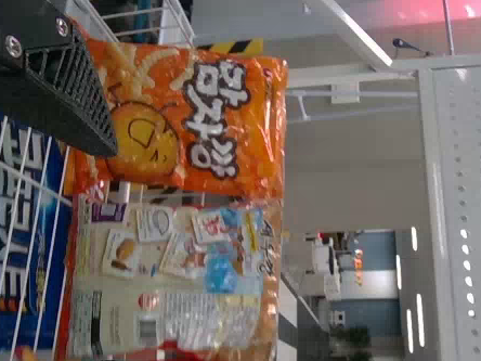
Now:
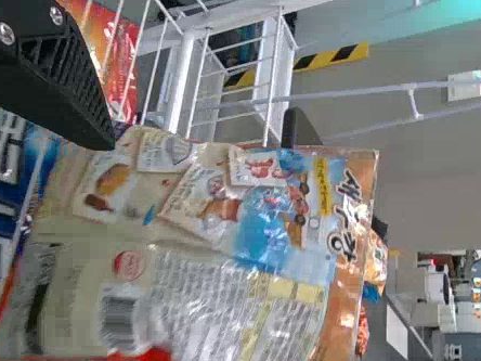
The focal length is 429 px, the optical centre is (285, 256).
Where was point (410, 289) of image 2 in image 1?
[299, 262]
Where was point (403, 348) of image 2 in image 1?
[293, 317]
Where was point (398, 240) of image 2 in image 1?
[288, 222]
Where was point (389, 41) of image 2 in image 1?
[280, 41]
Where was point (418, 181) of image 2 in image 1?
[305, 174]
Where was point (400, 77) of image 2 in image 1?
hidden
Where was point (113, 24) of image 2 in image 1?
hidden
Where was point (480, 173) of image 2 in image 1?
[356, 169]
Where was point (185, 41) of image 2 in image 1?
hidden
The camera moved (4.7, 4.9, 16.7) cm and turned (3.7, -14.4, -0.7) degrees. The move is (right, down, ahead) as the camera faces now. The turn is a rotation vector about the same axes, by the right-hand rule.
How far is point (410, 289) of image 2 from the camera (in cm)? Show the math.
In image 1: (299, 262)
Lens distortion: small
With the camera's turn undone = (299, 262) rotated by (-3.7, 14.4, 0.7) degrees = (410, 292)
Parallax in y = 292 − 289 = 3 px, too small to triangulate
Estimated depth ≈ 640.0 cm
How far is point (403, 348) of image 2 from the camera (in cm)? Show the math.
In image 1: (293, 317)
Lens distortion: small
With the camera's turn undone = (293, 317) rotated by (-3.7, 14.4, 0.7) degrees = (404, 349)
Parallax in x = 404 − 403 = 1 px, too small to triangulate
Estimated depth ≈ 677.2 cm
